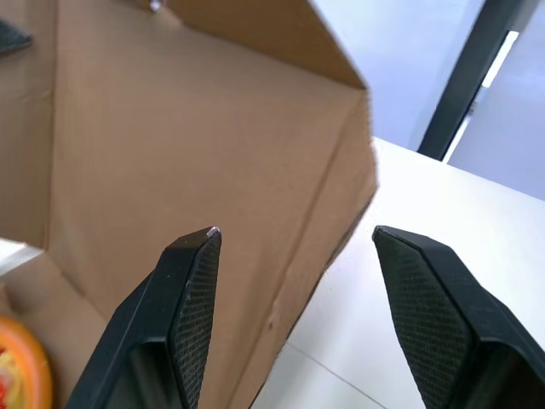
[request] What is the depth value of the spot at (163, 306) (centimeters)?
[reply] 6.3
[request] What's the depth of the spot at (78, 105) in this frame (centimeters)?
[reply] 21.5
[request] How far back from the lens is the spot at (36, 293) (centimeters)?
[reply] 25.9
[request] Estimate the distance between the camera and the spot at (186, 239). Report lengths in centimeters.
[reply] 8.6
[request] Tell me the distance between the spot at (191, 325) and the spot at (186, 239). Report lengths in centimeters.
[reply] 2.5
